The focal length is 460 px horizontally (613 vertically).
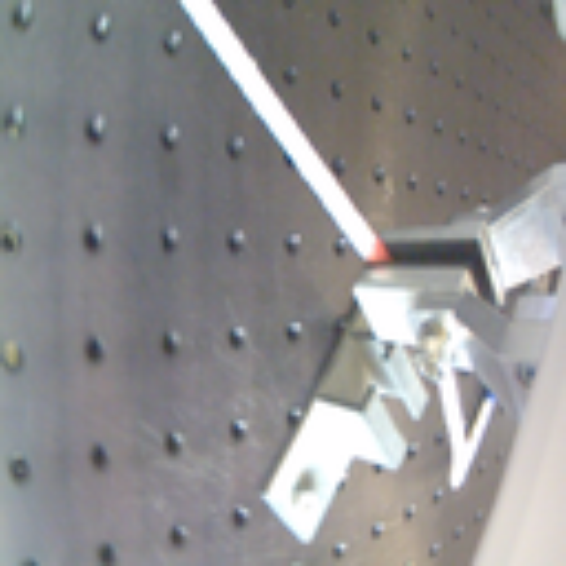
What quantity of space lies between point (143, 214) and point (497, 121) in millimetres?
236

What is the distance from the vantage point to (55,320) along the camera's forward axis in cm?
12.1

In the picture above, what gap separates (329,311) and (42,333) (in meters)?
0.107

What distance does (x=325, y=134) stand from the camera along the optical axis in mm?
181

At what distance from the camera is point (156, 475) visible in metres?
0.138

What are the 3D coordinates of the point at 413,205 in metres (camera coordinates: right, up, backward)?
(0.064, 0.027, -0.215)

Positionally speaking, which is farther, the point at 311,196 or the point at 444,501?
the point at 444,501

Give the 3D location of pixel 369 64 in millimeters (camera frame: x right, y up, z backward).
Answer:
(41, 74, -198)

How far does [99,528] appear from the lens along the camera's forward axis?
0.415 ft

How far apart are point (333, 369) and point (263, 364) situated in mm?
32

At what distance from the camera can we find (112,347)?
0.429 feet

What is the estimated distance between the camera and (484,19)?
26.8 centimetres

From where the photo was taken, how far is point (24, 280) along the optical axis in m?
0.116

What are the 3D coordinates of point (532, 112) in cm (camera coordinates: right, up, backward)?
(19.3, 9.7, -31.1)

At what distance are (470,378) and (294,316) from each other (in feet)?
0.437

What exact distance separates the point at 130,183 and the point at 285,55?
7.3cm

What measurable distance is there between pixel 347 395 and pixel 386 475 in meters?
0.053

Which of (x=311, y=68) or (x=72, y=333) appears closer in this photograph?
(x=72, y=333)

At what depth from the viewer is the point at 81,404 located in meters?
0.125

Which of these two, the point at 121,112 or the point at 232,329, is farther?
the point at 232,329

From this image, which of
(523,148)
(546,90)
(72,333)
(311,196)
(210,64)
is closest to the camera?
(72,333)

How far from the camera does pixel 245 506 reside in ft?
0.518

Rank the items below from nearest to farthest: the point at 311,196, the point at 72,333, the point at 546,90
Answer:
the point at 72,333 → the point at 311,196 → the point at 546,90
